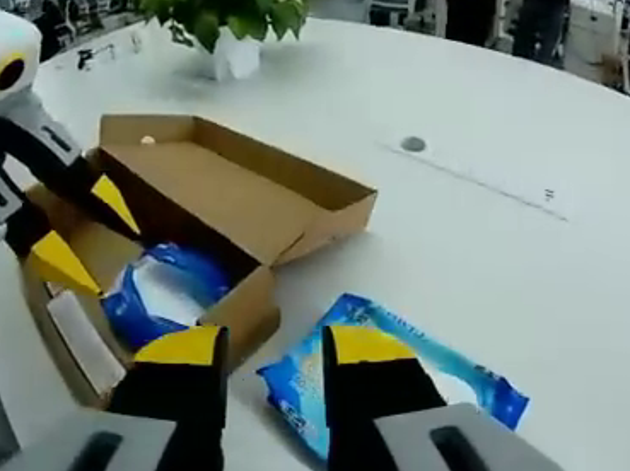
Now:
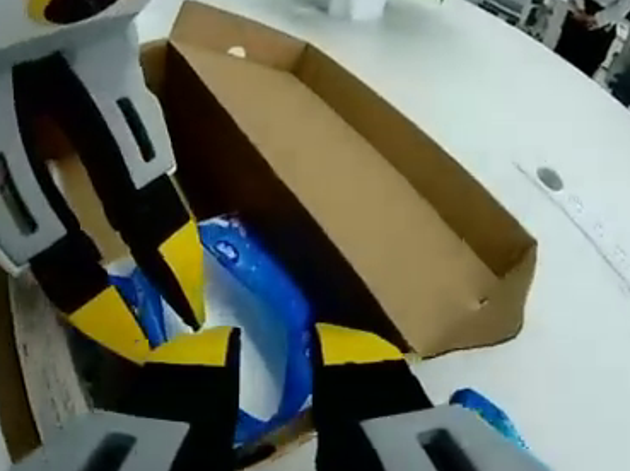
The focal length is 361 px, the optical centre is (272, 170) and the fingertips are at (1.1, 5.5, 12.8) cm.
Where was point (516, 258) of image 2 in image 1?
[354, 200]
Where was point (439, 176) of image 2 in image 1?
[305, 177]
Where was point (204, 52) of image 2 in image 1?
[124, 147]
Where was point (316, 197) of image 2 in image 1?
[214, 215]
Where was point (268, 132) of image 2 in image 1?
[177, 185]
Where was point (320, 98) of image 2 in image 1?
[215, 153]
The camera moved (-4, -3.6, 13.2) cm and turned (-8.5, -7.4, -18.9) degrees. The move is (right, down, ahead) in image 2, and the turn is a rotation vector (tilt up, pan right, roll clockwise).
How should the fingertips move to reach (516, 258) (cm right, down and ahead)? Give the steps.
Match in image 1: (354, 200)
Lens distortion: too large to triangulate
Depth ≈ 20.6 cm
Right of the camera ≈ 17.2 cm
Down from the camera ≈ 6.2 cm
Offset = (right, down, depth) − fingertips = (17.2, 6.2, 20.6) − (1.1, 5.5, 12.8) = (16.1, 0.7, 7.8) cm
Would the fingertips close on that exact spot? no
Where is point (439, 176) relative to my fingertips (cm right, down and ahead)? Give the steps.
Match in image 1: (305, 177)
Lens distortion: too large to triangulate
Depth ≈ 26.0 cm
Right of the camera ≈ 13.0 cm
Down from the camera ≈ 0.5 cm
Offset = (right, down, depth) − fingertips = (13.0, 0.5, 26.0) − (1.1, 5.5, 12.8) = (11.9, -5.0, 13.2) cm
Would the fingertips close on that exact spot? no
